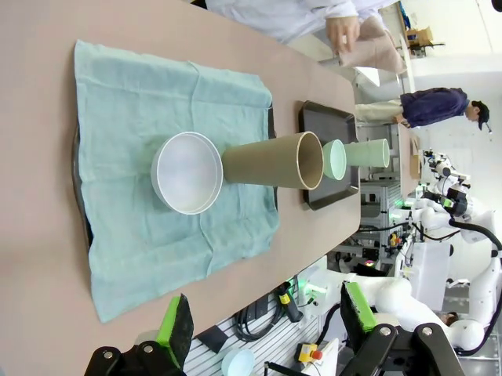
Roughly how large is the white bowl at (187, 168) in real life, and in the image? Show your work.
True span: about 12.2 cm
Opposite edges: (186, 131), (186, 214)
Span in the image = 214 - 131 = 83 px
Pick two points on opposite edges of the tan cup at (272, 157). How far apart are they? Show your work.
True span: about 7.3 cm
Opposite edges: (272, 139), (272, 186)
Span in the image = 186 - 139 = 47 px
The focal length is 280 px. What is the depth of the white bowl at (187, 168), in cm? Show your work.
Depth = focal length * true span / span in the image = 280 * 12.2 / 83 = 41.2 cm
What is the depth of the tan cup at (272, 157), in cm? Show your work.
Depth = focal length * true span / span in the image = 280 * 7.3 / 47 = 43.5 cm
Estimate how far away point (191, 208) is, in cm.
41.4
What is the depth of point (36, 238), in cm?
27.2
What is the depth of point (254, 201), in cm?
59.1
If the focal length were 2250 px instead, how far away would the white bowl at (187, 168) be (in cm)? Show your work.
Depth = focal length * true span / span in the image = 2250 * 12.2 / 83 = 330.7 cm
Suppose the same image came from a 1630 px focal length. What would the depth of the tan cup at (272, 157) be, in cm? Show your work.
Depth = focal length * true span / span in the image = 1630 * 7.3 / 47 = 253.2 cm
